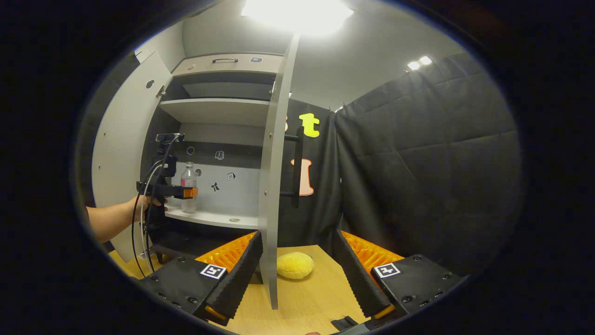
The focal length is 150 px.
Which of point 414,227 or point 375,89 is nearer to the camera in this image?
point 414,227

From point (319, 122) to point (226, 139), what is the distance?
0.869 m

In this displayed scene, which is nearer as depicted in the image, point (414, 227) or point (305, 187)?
point (414, 227)

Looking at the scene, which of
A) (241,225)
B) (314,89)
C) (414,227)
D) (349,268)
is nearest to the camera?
(349,268)

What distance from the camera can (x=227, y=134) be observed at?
0.695 metres

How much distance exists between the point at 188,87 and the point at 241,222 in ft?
2.492

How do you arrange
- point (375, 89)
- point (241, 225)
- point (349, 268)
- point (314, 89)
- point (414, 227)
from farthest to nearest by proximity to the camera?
1. point (314, 89)
2. point (375, 89)
3. point (414, 227)
4. point (241, 225)
5. point (349, 268)

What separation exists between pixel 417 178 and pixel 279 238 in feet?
3.284

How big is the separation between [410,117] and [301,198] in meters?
0.973

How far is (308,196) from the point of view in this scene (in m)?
1.092

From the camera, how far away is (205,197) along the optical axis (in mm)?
638

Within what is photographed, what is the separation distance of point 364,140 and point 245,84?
0.876 meters

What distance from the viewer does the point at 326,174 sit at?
1.168 m

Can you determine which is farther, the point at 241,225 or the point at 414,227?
the point at 414,227

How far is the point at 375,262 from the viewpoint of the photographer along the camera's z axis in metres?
0.080

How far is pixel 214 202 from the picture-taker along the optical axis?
0.653 meters

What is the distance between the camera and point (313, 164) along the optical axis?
3.789 ft

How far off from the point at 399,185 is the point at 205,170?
106.1 centimetres

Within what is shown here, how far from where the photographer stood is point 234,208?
0.688 meters

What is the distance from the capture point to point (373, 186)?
2.957 ft

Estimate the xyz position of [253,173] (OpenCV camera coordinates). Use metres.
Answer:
(-0.229, 0.015, 0.740)

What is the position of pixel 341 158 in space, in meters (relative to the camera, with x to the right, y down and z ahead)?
(0.363, -0.120, 1.193)

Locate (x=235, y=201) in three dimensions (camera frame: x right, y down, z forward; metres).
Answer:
(-0.315, 0.175, 0.693)
